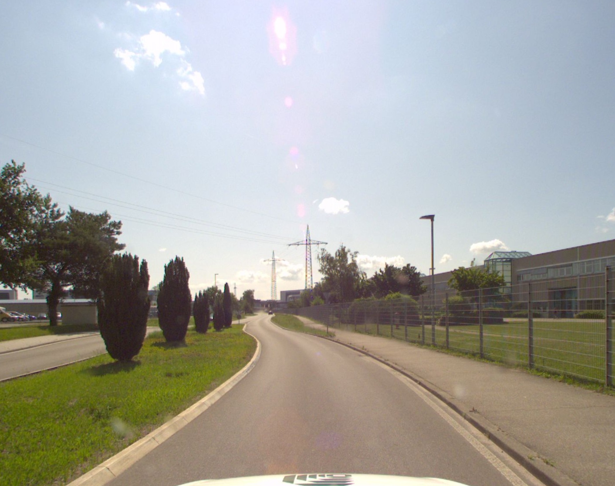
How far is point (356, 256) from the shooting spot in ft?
164

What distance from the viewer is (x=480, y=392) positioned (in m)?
7.16

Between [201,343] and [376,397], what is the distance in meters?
14.1

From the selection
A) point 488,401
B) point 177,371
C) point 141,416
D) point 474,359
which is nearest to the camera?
point 141,416

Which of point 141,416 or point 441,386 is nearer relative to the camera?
point 141,416

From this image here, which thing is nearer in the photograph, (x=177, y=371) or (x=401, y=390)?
(x=401, y=390)

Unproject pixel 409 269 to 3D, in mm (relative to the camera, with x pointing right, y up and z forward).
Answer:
(16127, -4267, 66961)

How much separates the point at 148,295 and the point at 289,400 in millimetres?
7797

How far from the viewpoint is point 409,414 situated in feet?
20.3

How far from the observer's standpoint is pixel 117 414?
5.94 m

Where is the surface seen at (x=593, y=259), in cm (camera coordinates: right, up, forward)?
(3900, -239, 5777)

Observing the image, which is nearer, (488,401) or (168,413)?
(168,413)

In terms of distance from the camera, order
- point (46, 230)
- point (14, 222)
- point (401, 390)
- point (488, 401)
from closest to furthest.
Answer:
point (488, 401) → point (401, 390) → point (14, 222) → point (46, 230)

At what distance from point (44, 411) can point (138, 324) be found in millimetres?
6110

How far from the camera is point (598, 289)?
7241mm

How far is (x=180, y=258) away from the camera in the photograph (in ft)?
64.7

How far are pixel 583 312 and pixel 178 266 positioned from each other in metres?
16.1

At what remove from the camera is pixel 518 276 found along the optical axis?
72996 mm

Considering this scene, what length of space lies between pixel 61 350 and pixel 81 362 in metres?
6.60

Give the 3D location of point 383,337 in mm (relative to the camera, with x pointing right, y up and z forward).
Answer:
(4143, -5086, 22336)

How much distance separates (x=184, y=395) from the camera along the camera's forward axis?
723 cm

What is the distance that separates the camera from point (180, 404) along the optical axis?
659cm

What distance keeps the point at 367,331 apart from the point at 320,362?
44.3ft
